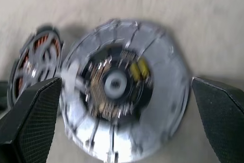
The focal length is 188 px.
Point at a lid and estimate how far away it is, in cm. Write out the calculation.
Position in the image: (122, 86)
Edge pixels: (122, 162), (127, 19)
Size in the image = sqrt((127 - 122)^2 + (162 - 19)^2) = 143 px
Physical size: about 9.0 cm
Depth = focal length * physical size / size in the image = 188 * 9.0 / 143 = 11.8 cm
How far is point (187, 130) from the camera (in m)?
0.099
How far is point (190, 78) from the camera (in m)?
0.106
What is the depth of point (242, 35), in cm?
9.8
